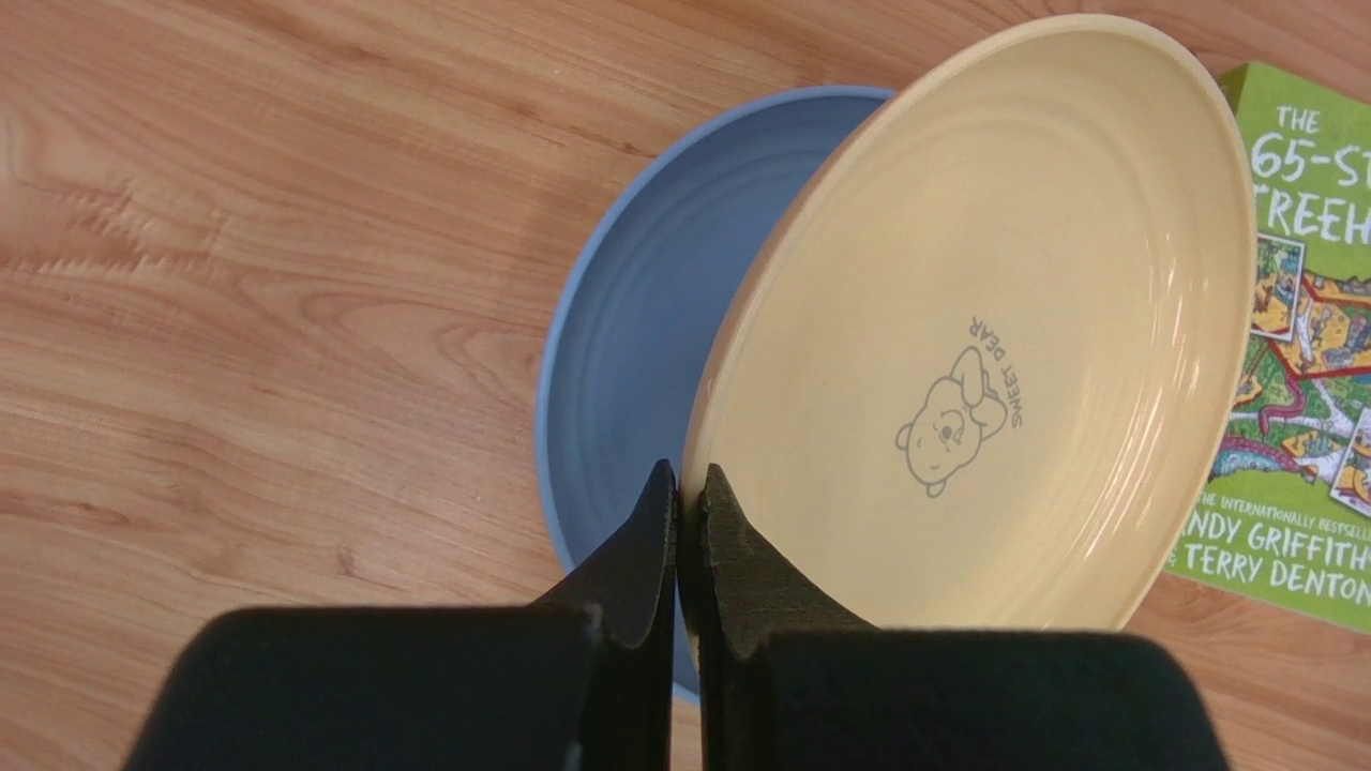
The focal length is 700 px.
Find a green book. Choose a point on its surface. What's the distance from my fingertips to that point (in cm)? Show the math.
Where the fingertips would meet: at (691, 481), depth ≈ 14.9 cm
Green book: at (1272, 544), depth ≈ 26.2 cm
Ahead = object depth - fingertip depth = 26.2 - 14.9 = 11.3 cm
Right of the fingertips ≈ 22.1 cm
Down from the fingertips ≈ 3.9 cm
Distance = √(ahead² + right² + down²) = √(11.3² + 22.1² + 3.9²) = 25.1 cm
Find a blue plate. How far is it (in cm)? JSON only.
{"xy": [682, 231], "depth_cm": 23.0}
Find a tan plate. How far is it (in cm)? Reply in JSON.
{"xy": [968, 383], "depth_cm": 18.3}
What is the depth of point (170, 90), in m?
0.217
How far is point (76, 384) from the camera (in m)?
0.212
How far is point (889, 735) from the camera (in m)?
0.031
